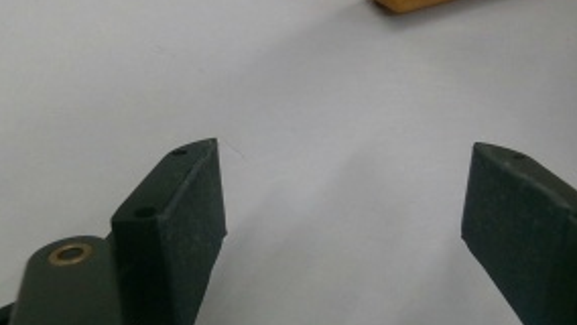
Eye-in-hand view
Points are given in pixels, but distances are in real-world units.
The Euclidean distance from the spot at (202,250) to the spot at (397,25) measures 13.2 centimetres.
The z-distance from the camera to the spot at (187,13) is 17.2 centimetres.
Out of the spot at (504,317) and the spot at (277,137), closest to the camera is the spot at (504,317).
